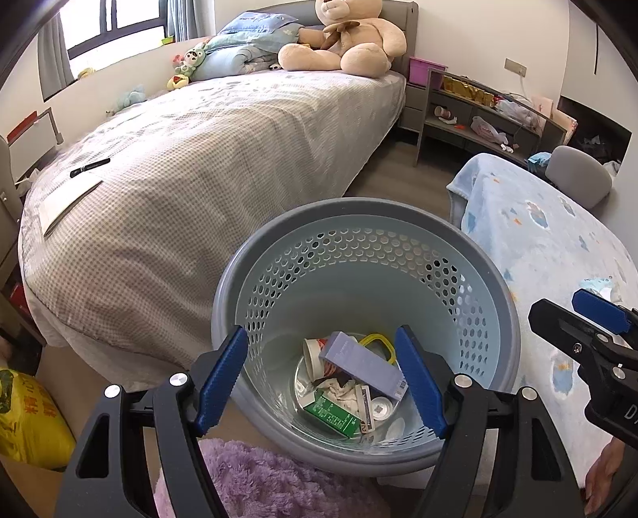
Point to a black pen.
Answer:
(90, 167)

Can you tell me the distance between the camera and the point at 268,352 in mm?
264

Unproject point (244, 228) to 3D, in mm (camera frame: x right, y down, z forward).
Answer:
(-134, -55, 431)

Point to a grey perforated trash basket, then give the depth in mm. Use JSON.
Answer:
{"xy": [400, 207], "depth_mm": 264}

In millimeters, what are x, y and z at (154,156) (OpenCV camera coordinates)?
(-243, -156, 286)

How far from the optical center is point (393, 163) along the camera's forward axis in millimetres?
1293

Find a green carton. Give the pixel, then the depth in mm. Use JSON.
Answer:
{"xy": [332, 414], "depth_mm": 276}

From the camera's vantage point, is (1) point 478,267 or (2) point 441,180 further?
(2) point 441,180

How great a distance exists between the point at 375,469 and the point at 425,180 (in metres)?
1.32

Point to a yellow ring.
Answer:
(378, 342)

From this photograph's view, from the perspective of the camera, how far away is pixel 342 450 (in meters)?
0.11

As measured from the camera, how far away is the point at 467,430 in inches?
1.83

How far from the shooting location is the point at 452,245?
242 mm

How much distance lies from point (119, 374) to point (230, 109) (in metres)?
0.50

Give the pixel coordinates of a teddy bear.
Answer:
[348,38]

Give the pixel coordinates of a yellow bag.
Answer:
(26, 420)

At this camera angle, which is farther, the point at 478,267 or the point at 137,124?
the point at 137,124

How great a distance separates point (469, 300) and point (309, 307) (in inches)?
8.16

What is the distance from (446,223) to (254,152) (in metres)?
0.33

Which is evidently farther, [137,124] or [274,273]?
[137,124]

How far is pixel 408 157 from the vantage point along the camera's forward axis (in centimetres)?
135.4

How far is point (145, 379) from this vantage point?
0.30 metres

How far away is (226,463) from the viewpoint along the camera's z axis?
14.2 cm
